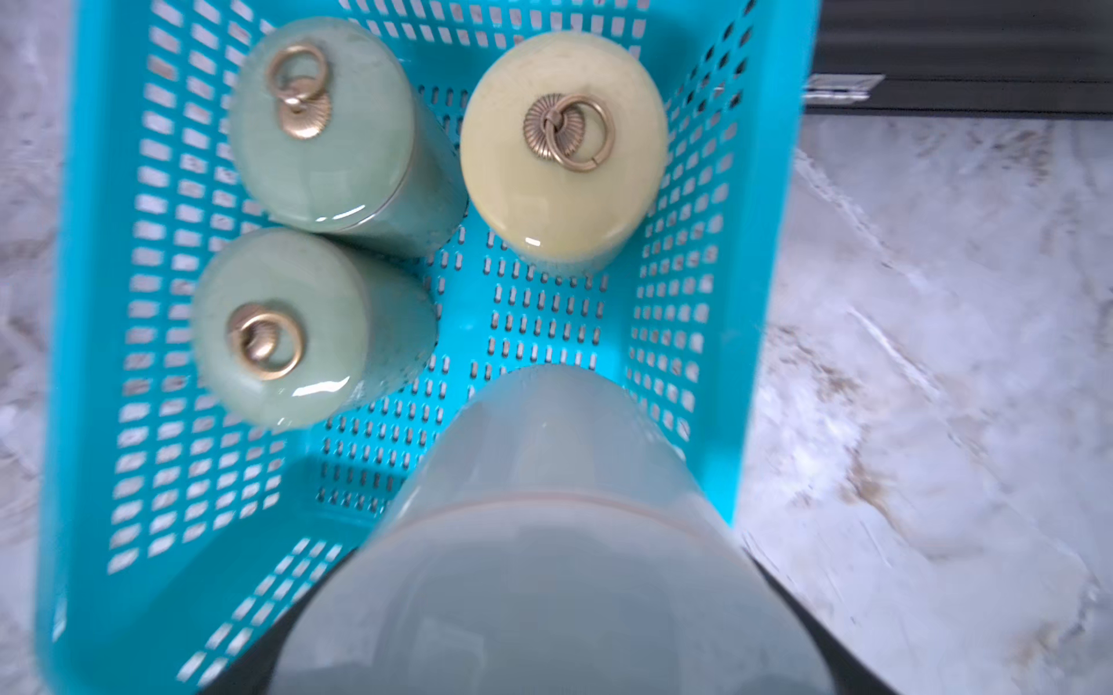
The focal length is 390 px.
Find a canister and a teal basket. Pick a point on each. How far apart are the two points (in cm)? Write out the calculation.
Canister: pixel (345, 155), depth ≈ 15.0 cm
Teal basket: pixel (203, 512), depth ≈ 20.3 cm
Offset across the image ≈ 18.1 cm
Depth offset = 20.3 - 15.0 = 5.3 cm
Straight-line distance = √(offset across the image² + depth offset²) = √(18.1² + 5.3²) = 18.9 cm
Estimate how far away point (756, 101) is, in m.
0.127
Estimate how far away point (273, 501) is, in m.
0.241
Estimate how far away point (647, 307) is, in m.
0.205
